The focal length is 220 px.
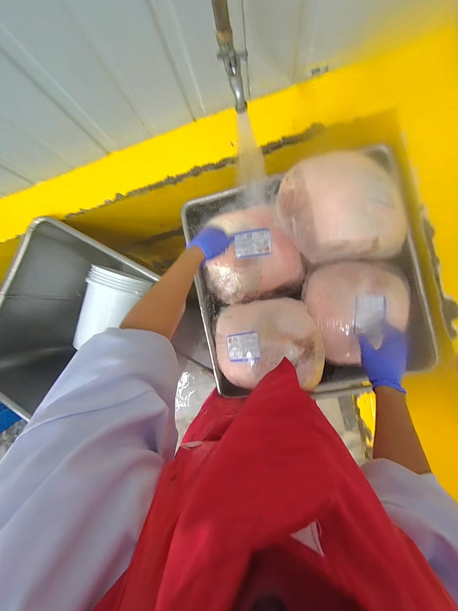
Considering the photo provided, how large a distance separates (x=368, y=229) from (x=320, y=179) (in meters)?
0.156

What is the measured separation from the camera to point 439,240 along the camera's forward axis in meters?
0.635

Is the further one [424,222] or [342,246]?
[424,222]

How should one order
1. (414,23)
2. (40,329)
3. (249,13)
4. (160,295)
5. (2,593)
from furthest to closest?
(40,329) → (414,23) → (249,13) → (160,295) → (2,593)

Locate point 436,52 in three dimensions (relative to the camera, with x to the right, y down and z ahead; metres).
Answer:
(0.503, -0.613, 0.527)

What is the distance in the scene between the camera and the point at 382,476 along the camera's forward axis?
320mm

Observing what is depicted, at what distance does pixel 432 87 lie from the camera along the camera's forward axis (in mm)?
549

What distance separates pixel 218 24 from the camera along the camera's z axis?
393 millimetres

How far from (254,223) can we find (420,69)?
548 millimetres

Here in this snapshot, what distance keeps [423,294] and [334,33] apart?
72.1 cm

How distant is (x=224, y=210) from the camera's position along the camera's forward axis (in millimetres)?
711

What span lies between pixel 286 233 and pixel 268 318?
10.21 inches

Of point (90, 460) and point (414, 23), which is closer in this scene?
point (90, 460)

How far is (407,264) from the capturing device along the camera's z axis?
2.002ft

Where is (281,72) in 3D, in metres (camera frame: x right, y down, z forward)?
(0.143, -0.627, 0.587)

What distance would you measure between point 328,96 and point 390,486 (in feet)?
2.980

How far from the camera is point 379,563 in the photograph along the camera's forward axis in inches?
3.93

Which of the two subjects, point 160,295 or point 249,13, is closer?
point 160,295

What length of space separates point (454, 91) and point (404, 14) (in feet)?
0.719

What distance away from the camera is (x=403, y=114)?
58.8cm

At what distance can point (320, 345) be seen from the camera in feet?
1.869

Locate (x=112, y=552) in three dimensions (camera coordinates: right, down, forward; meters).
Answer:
(-0.073, 0.156, 0.137)

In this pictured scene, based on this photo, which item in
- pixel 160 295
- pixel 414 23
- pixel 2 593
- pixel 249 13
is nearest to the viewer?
pixel 2 593
